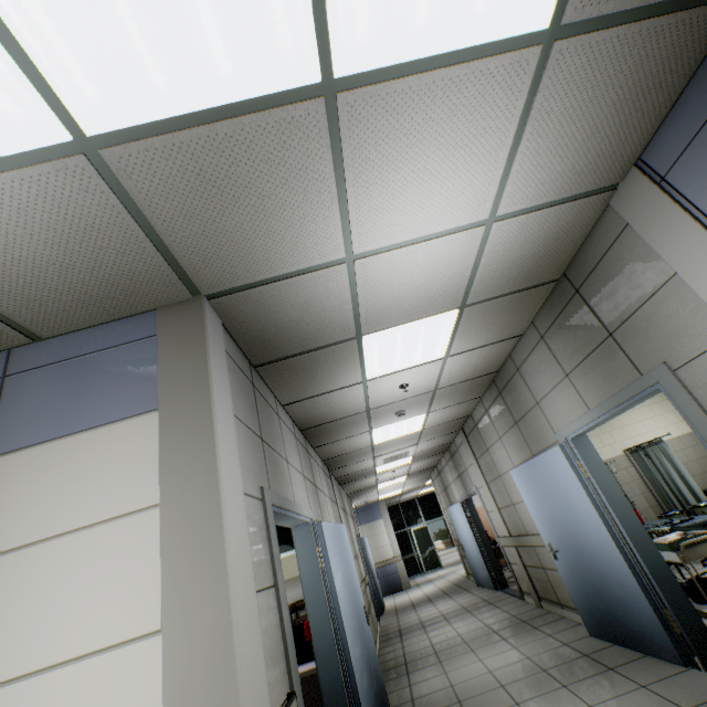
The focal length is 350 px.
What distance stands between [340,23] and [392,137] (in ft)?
1.67

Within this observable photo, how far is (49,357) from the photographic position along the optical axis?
2152 millimetres

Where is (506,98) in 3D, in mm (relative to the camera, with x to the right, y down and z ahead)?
(744, -1239, 1720)

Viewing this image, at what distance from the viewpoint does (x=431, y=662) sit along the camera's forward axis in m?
5.25

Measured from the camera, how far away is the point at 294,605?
10.5 meters

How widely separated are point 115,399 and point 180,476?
2.15 ft

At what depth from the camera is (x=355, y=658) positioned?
3381 millimetres

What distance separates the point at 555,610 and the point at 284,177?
716 cm

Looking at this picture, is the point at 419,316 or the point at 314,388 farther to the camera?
the point at 314,388

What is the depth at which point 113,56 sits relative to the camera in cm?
121

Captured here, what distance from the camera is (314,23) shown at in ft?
4.24

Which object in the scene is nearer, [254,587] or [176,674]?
[176,674]

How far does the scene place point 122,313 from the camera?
7.18 feet

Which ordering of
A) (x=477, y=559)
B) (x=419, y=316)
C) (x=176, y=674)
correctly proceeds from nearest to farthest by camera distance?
1. (x=176, y=674)
2. (x=419, y=316)
3. (x=477, y=559)

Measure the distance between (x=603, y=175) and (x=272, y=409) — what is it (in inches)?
127

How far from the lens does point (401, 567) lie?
1391 centimetres

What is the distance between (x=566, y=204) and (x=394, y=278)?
1.29m

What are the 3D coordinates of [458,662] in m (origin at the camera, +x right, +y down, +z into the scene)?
(1.46, 4.29, 4.91)

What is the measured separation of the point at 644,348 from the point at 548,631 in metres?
4.56

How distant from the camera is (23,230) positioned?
1608mm

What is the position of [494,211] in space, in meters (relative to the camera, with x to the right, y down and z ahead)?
(0.94, -0.95, 2.37)

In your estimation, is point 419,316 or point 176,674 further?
point 419,316

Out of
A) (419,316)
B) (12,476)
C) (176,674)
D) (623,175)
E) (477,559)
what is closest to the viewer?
(176,674)
